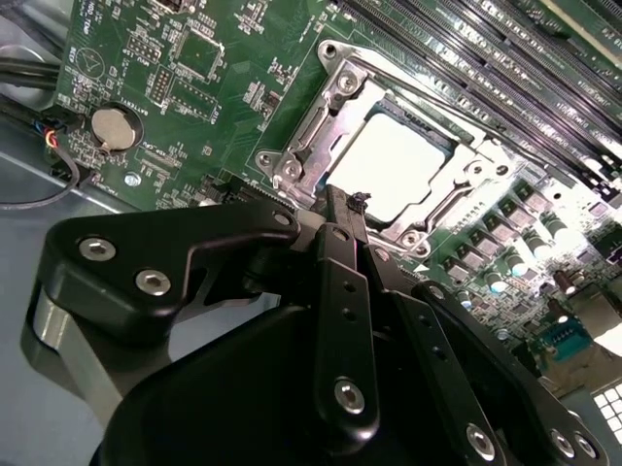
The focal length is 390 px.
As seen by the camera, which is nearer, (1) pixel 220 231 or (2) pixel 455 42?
(1) pixel 220 231

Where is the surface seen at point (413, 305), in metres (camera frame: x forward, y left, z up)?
(0.098, -0.026, -0.019)

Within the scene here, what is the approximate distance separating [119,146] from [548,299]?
241mm

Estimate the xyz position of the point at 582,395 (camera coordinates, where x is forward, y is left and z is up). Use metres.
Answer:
(0.209, -0.150, -0.090)

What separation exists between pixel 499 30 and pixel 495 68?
0.046 feet

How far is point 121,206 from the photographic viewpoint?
0.664 ft

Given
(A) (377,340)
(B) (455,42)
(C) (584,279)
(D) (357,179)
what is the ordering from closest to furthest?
(A) (377,340)
(B) (455,42)
(D) (357,179)
(C) (584,279)

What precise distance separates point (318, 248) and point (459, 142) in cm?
9.3

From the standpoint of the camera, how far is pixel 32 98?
19.0cm

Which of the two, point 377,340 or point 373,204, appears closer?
point 377,340

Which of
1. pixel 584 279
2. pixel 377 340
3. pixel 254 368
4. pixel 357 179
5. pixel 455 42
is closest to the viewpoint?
pixel 254 368

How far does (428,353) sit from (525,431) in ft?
0.087

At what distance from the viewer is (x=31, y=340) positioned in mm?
76

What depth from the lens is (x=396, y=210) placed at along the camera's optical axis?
184 millimetres

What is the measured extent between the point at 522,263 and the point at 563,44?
0.102 m

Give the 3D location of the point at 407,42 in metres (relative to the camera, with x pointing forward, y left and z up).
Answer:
(0.147, -0.038, 0.073)

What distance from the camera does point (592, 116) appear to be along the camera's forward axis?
155mm

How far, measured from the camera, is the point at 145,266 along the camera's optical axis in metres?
0.074

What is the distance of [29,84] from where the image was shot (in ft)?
0.589

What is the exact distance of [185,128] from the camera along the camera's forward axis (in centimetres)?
17.7

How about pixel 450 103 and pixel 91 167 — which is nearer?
pixel 450 103

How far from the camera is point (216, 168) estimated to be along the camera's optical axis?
18.7 centimetres

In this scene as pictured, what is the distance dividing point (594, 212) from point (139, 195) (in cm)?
22.7
